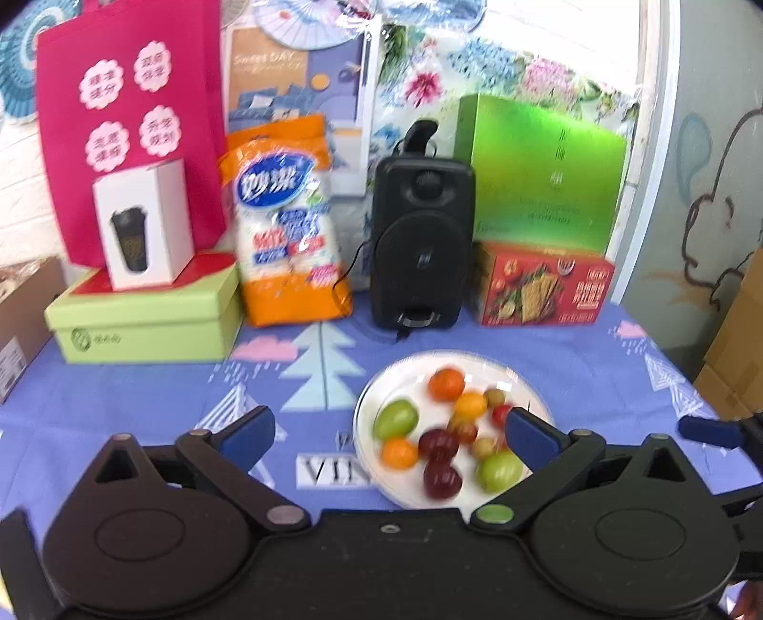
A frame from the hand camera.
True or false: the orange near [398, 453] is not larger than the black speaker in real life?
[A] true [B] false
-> [A] true
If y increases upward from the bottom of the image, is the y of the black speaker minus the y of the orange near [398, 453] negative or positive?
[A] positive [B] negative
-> [A] positive
